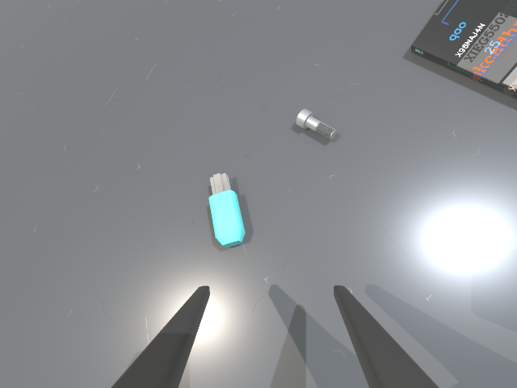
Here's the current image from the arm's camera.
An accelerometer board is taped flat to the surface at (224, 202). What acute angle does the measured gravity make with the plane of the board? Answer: 89°
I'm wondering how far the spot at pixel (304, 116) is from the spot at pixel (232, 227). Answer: 9.1 centimetres
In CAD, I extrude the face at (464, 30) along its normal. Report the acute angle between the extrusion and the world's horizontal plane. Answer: 62°
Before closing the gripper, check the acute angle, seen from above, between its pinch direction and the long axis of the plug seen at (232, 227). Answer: 77°
